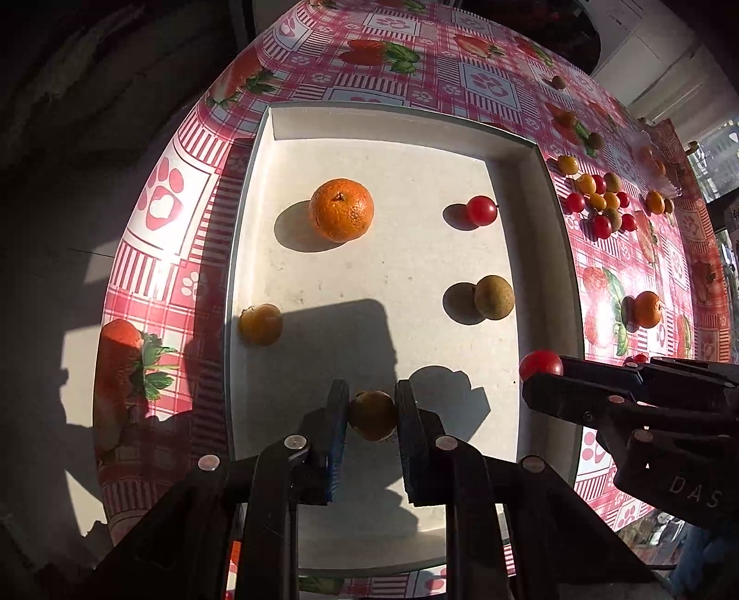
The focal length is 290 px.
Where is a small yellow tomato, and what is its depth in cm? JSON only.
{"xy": [260, 324], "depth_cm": 13.9}
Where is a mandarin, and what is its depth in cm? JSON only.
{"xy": [340, 210], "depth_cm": 14.3}
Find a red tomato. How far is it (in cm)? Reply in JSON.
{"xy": [481, 210], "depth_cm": 17.1}
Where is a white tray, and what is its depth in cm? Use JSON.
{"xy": [561, 258], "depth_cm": 16.8}
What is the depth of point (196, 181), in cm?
15.2
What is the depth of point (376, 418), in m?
0.11
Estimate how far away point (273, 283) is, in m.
0.16
